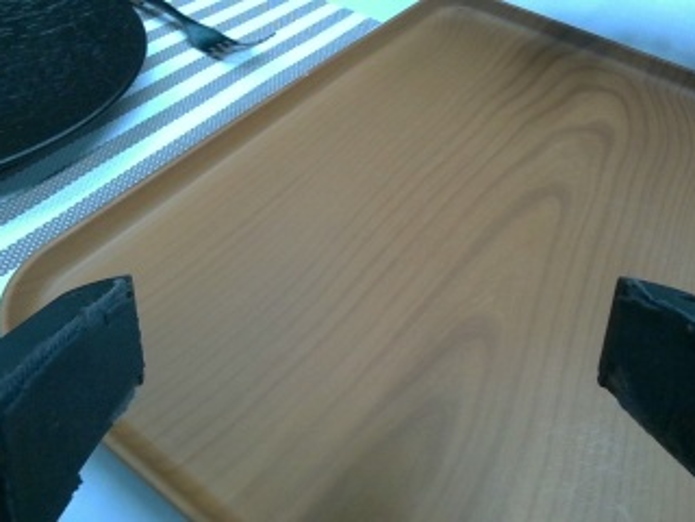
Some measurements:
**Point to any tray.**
<431, 270>

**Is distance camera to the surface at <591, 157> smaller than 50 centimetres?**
yes

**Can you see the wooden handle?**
no

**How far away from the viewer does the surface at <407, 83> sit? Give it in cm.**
Along the camera's viewing axis, the surface at <407, 83> is 28.1 centimetres out.

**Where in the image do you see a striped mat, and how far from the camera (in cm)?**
<31, 214>, 18.7 centimetres

